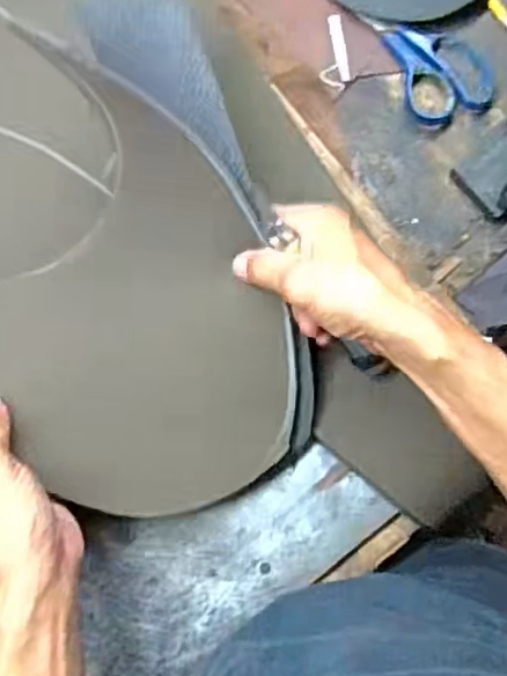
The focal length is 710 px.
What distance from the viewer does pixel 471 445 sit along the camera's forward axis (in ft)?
1.275

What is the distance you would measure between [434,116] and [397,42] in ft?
0.213

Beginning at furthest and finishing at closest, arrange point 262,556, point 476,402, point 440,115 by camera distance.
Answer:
point 440,115, point 262,556, point 476,402

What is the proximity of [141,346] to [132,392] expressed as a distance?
36 mm

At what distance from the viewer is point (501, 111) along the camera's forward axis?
53.8 centimetres

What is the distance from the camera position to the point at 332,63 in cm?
54.5

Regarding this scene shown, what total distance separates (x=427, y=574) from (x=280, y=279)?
228 millimetres

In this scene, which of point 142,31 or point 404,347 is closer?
point 404,347

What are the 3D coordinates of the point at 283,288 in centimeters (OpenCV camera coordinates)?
(1.8, -2.8, 40.6)

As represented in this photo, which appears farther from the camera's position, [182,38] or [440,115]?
[440,115]

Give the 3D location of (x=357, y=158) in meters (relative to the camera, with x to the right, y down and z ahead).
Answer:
(0.081, -0.139, 0.538)

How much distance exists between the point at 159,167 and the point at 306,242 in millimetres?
171

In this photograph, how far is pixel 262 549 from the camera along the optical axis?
1.606ft

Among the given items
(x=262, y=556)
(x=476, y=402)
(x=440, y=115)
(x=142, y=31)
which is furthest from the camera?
(x=440, y=115)

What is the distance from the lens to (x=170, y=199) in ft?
1.786

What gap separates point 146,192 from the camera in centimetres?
54.1

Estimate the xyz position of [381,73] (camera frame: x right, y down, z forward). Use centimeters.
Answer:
(10.1, -20.7, 54.5)

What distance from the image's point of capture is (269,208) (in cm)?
42.9

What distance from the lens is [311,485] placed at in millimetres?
492

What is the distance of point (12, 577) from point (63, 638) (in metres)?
0.046

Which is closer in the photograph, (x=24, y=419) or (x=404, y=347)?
(x=404, y=347)

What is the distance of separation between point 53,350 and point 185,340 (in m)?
0.097

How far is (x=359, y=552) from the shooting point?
488mm
